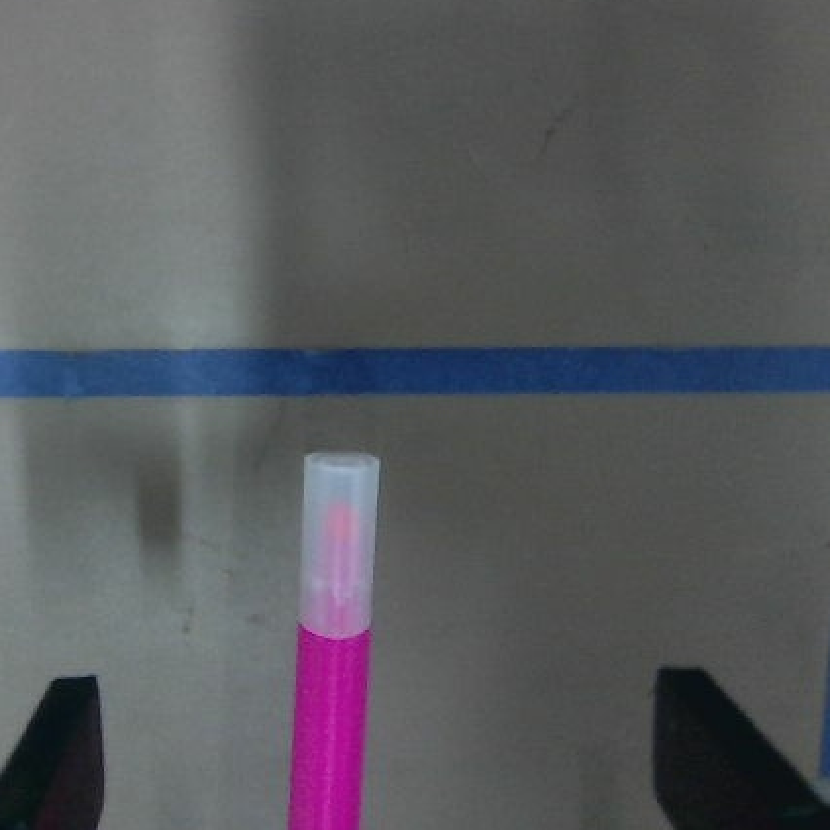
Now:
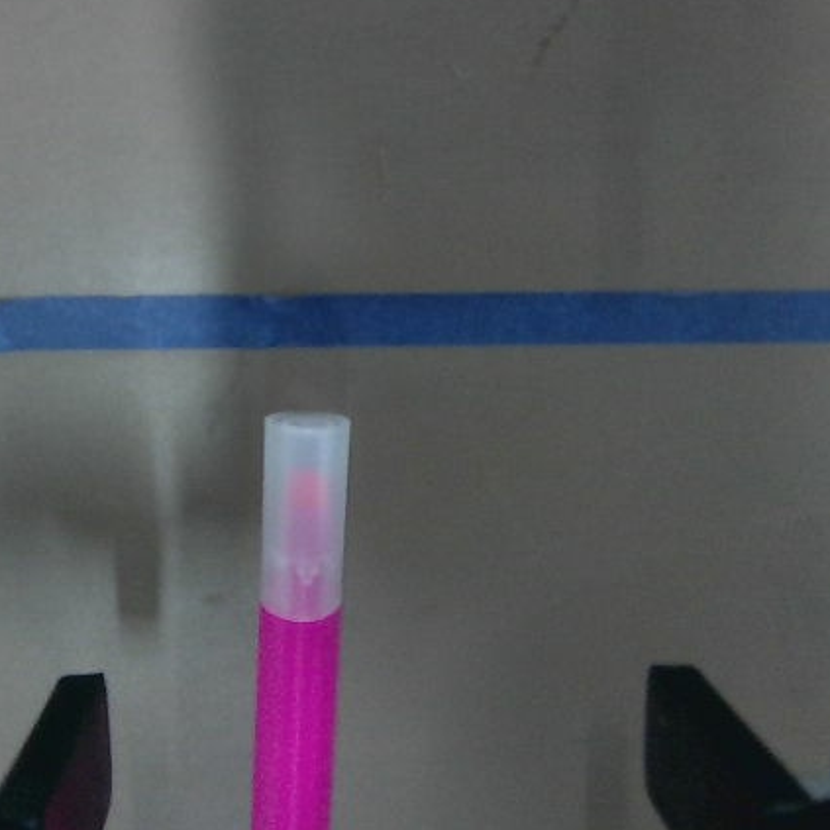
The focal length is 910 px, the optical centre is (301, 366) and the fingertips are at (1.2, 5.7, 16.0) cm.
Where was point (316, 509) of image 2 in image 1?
[350, 538]
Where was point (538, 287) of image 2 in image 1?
[545, 343]
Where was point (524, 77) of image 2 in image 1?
[532, 162]
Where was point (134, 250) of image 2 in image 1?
[191, 310]
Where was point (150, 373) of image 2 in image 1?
[203, 417]
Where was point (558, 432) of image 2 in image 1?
[565, 472]
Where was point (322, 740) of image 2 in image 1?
[353, 749]
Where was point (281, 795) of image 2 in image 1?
[316, 798]
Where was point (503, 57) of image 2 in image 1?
[513, 145]
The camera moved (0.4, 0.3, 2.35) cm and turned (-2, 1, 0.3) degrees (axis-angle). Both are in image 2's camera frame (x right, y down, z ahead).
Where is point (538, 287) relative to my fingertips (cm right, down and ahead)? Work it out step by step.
In image 1: (545, 343)
Lens distortion: small
With the camera's turn undone = (545, 343) rotated by (2, -1, -0.3) degrees = (528, 310)
Shift in y = 310 - 287 = 23 px
Pixels from centre = 310 - 366 = -56 px
Depth = (focal length * move down - pixels from centre * move ahead) / shift = (910 * 0.3 - (-56) * 2.35) / 23 = (273 - (-131.6)) / 23 = 404.6 / 23 = 17.6 cm
Right of the camera = (x - centre x) * depth / focal length = (538 - 301) * 17.6 / 910 = 4.6 cm
Down from the camera = (y - centre y) * depth / focal length = (287 - 366) * 17.6 / 910 = -1.5 cm
Offset = (right, down, depth) - fingertips = (4.6, -1.5, 17.6) - (1.2, 5.7, 16.0) = (3.4, -7.2, 1.6) cm
Between the fingers? no
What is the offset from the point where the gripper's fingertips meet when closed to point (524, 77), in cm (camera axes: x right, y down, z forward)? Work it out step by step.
In image 1: (532, 162)
Lens distortion: small
With the camera's turn undone = (532, 162) rotated by (2, -1, -0.3) degrees = (516, 128)
Shift in y = 128 - 77 = 51 px
Pixels from centre = 128 - 366 = -238 px
Depth = (focal length * move down - pixels from centre * move ahead) / shift = (910 * 0.3 - (-238) * 2.35) / 51 = (273 - (-559.3)) / 51 = 832.3 / 51 = 16.3 cm
Right of the camera = (x - centre x) * depth / focal length = (524 - 301) * 16.3 / 910 = 4.0 cm
Down from the camera = (y - centre y) * depth / focal length = (77 - 366) * 16.3 / 910 = -5.2 cm
Offset = (right, down, depth) - fingertips = (4.0, -5.2, 16.3) - (1.2, 5.7, 16.0) = (2.8, -10.9, 0.3) cm
Between the fingers? no
